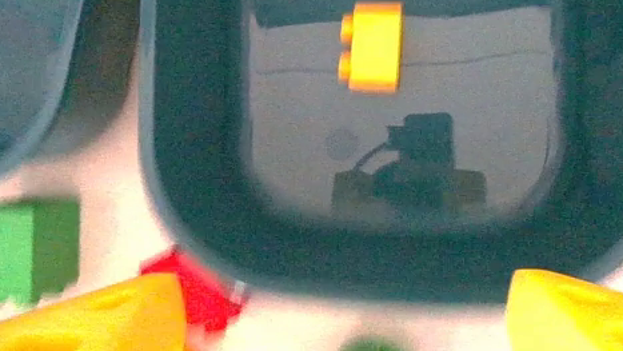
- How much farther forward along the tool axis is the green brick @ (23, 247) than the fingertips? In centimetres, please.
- 9.8 cm
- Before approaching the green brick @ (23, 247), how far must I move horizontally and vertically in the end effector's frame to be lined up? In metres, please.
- left: 0.132 m and down: 0.077 m
